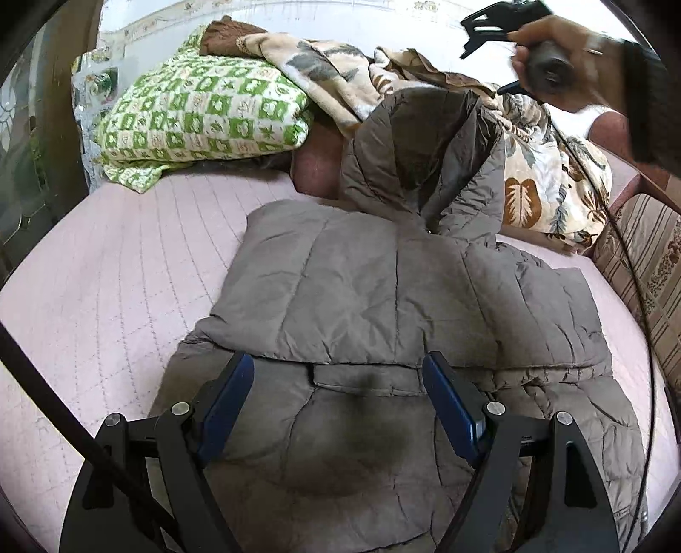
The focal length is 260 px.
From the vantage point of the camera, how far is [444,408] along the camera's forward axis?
8.2 centimetres

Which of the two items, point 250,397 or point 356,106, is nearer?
point 250,397

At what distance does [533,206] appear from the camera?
42.1 cm

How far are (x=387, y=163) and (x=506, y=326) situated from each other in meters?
0.262

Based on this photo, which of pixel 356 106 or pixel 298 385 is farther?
pixel 356 106

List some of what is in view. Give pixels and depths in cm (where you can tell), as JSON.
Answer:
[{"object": "grey-brown quilted puffer jacket", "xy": [383, 289], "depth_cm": 18.3}, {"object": "green checked pillow", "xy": [199, 114], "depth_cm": 32.4}, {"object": "striped cushion", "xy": [647, 272]}, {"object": "pink quilted bed", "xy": [106, 277]}]

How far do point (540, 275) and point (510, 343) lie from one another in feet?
0.448

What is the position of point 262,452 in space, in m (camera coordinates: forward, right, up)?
(0.125, -0.045, -0.098)

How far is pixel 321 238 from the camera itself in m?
0.220

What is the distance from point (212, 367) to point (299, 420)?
0.230 ft

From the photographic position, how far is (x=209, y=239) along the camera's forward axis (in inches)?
12.45

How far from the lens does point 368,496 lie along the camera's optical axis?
0.373 feet

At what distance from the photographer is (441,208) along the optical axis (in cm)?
39.0

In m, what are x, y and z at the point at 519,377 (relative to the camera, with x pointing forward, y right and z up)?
(0.175, 0.155, -0.080)

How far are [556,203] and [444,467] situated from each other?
0.560 meters

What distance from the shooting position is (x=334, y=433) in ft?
0.468

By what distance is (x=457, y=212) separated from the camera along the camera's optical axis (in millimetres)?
353

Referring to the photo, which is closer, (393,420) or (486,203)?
(393,420)
